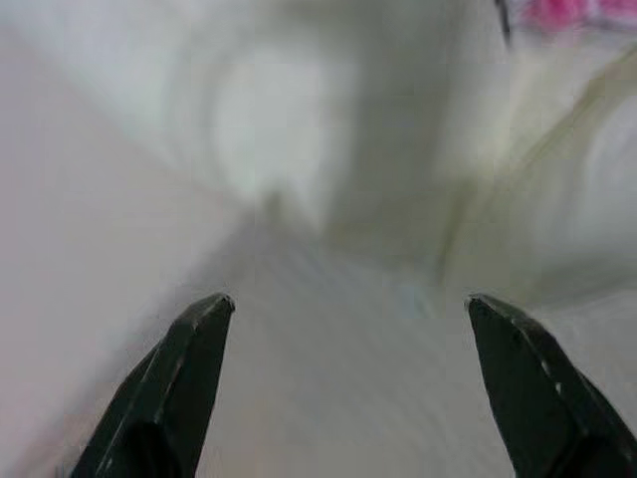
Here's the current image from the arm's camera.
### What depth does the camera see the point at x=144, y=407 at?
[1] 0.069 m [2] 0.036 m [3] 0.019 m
1

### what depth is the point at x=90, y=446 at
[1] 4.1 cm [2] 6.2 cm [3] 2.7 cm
2

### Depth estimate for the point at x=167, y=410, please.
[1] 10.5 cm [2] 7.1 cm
2

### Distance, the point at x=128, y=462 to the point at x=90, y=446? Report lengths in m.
0.007 m

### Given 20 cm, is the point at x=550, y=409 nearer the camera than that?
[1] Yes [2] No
1

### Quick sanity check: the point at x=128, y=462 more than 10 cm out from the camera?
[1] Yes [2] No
2

